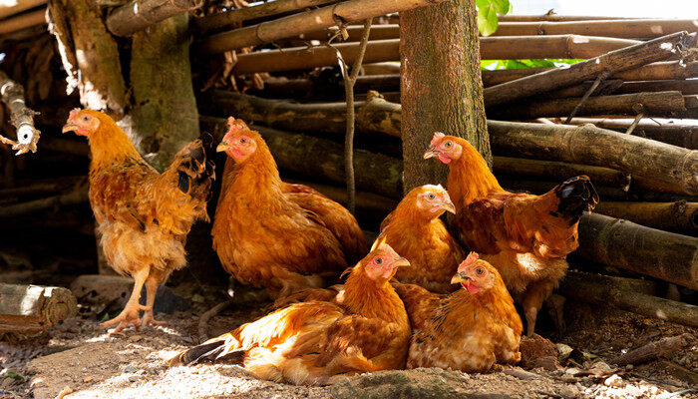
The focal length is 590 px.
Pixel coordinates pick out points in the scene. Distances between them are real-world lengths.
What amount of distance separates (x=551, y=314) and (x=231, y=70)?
4.06 meters

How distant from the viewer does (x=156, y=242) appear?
452cm

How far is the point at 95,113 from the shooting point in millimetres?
4734

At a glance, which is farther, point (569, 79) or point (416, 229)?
point (569, 79)

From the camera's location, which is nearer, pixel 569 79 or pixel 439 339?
pixel 439 339

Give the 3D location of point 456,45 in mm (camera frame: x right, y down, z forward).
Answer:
(745, -1071, 4117)

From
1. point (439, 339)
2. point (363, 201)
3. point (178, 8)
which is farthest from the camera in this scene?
point (363, 201)

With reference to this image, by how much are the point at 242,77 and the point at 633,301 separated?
4643mm

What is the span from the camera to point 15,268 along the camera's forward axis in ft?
22.2

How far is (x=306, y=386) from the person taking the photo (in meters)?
3.16

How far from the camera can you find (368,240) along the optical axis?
5.07 m

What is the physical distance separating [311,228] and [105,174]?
1717 mm

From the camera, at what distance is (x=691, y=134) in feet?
14.5

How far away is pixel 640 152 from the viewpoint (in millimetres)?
3820

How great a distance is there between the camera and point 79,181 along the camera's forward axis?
721cm

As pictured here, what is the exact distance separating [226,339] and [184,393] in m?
0.63

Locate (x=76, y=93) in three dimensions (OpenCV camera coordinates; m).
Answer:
(-3.06, -1.19, 6.64)

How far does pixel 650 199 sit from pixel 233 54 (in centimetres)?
417

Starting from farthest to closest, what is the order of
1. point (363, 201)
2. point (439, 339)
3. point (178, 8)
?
1. point (363, 201)
2. point (178, 8)
3. point (439, 339)

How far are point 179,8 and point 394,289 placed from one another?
2.43 m

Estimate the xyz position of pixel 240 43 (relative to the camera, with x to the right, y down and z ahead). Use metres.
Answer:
(-1.02, -1.47, 5.58)

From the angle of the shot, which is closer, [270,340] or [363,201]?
[270,340]

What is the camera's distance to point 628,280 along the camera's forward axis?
410 centimetres
